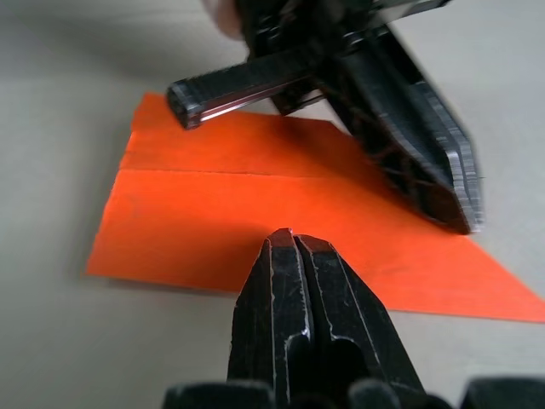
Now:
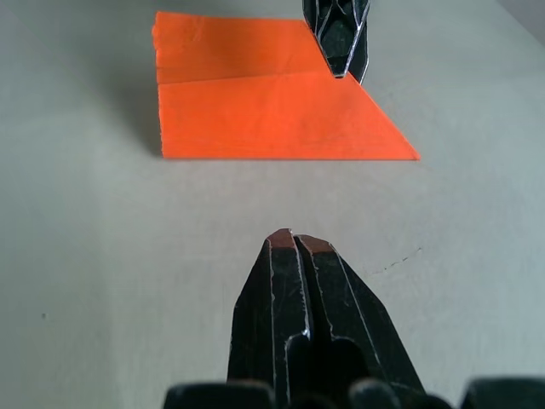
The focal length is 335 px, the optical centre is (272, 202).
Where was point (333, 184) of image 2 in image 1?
hidden
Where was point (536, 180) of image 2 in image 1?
out of view
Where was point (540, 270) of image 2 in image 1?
out of view
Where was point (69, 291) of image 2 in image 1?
out of view
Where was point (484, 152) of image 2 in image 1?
out of view
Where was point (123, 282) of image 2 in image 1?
out of view
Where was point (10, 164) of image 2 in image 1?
out of view
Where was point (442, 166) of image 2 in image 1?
out of view
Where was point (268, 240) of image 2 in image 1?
on the gripper
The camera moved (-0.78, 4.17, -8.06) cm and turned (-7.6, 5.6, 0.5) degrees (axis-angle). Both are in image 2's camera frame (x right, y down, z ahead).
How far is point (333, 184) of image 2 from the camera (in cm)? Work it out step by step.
Same point in image 1: hidden, so can't triangulate
Depth ≈ 18.5 cm
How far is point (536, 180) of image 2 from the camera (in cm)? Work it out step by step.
Same point in image 1: out of view, so can't triangulate
Depth ≈ 20.2 cm
